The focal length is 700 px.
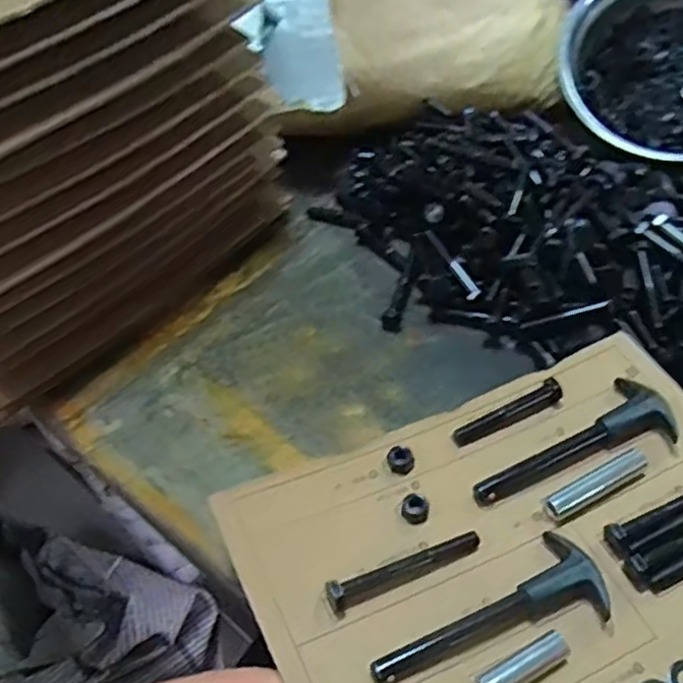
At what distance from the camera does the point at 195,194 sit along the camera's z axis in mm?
561

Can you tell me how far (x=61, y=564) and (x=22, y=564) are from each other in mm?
81

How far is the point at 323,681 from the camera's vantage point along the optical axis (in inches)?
12.88

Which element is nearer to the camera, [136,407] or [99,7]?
[99,7]

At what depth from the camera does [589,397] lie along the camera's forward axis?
0.440 m

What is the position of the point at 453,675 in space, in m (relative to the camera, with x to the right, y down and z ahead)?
(0.057, 0.169, 0.328)

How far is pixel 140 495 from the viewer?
1.601 feet

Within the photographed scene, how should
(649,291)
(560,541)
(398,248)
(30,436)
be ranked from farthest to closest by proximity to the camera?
(30,436) > (398,248) > (649,291) > (560,541)

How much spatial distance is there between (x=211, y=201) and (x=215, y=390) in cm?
14.8

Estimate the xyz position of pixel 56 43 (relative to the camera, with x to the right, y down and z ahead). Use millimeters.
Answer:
(-156, -161, 439)

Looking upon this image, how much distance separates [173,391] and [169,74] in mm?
214

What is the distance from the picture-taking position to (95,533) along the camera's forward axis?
123.2cm

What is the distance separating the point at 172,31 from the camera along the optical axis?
0.480 meters

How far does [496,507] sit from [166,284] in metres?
0.330

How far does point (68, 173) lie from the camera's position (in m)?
0.473

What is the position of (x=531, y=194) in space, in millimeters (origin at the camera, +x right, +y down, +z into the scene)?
(154, -113, 574)

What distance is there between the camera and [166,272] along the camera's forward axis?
58.3cm

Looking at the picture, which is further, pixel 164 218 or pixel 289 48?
pixel 289 48

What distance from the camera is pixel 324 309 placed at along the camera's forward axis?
585 millimetres

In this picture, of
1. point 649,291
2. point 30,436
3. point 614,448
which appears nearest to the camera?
point 614,448

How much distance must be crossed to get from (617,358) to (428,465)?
5.95 inches

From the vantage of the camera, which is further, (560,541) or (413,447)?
(413,447)

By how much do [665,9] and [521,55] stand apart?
14.9 centimetres
